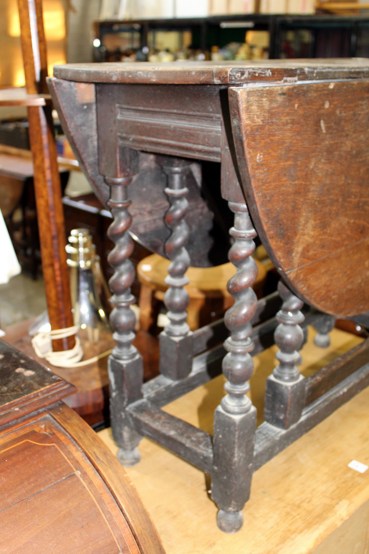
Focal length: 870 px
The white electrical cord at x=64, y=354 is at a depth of one hundred sixty-five centimetres.
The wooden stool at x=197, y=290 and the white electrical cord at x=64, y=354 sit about forty-five centimetres from each other.
